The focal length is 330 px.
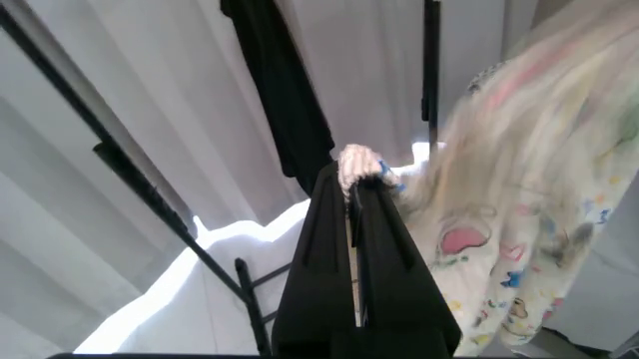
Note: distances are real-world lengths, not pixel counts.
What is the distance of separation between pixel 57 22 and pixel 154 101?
287 mm

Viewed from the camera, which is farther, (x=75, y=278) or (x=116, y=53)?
(x=75, y=278)

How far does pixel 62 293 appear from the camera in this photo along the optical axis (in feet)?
4.05

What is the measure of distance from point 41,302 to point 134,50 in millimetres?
1041

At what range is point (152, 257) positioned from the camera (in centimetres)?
127.6

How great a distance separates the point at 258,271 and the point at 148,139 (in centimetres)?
59.5

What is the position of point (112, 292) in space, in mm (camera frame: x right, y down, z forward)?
(-760, 422, 1215)

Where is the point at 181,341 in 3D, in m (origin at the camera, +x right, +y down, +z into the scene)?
(-0.439, 0.528, 1.063)

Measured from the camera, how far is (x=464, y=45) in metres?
1.26

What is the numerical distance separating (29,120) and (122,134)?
225mm

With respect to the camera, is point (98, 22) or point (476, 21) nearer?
point (98, 22)

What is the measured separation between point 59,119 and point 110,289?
660 millimetres

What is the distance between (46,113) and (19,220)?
0.42 meters

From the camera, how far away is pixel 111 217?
1202 millimetres

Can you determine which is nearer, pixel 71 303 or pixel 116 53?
pixel 116 53

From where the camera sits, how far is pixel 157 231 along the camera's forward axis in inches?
51.64

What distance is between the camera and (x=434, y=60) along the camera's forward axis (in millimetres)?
794

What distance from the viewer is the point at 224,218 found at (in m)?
1.34

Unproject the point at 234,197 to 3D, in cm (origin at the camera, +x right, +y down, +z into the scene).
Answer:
(-32.9, 7.2, 132.0)

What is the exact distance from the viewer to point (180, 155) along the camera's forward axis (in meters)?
1.16

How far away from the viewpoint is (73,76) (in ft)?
2.87
